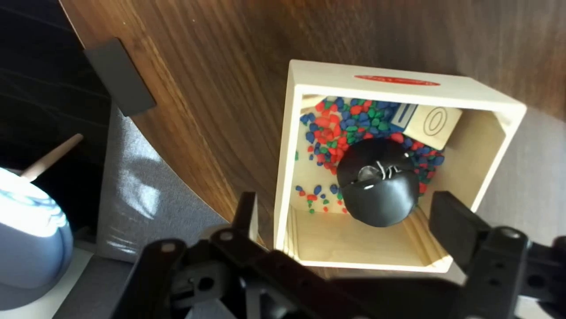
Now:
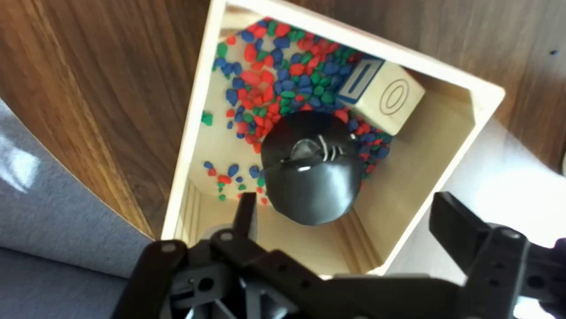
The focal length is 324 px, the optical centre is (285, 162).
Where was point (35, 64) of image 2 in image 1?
[184, 138]
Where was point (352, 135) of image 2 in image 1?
[406, 154]
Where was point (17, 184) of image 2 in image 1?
[146, 213]
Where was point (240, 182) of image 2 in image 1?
[324, 198]
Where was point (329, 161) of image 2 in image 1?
[387, 179]
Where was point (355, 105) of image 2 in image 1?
[404, 132]
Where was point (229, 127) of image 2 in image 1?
[311, 159]
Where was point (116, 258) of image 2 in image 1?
hidden
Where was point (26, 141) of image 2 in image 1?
[149, 178]
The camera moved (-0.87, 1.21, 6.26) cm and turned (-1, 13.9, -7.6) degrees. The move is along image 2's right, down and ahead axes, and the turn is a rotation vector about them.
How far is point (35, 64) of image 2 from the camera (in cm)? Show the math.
Match in image 1: (184, 138)
Lens distortion: small
Corrected for the turn = (184, 138) rotated by (1, -13.9, 7.6) degrees = (94, 109)
Disparity in x = 94 - 35 = 59 px
Pixels from centre = 94 - 285 = -191 px
Depth = (focal length * move right - pixels from centre * move ahead) / disparity = (324 * (-0.87) - (-191) * 6.26) / 59 = (-281.88 - (-1195.66)) / 59 = 913.78 / 59 = 15.5 cm
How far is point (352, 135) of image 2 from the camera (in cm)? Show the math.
Match in image 1: (406, 154)
Lens distortion: small
Corrected for the turn = (406, 154) rotated by (1, -13.9, 7.6) degrees = (323, 159)
Disparity in x = 323 - 352 = -29 px
Pixels from centre = 323 - 285 = 38 px
Depth = (focal length * move right - pixels from centre * move ahead) / disparity = (324 * (-0.87) - 38 * 6.26) / (-29) = (-281.88 - 237.88) / (-29) = -519.76 / (-29) = 17.9 cm
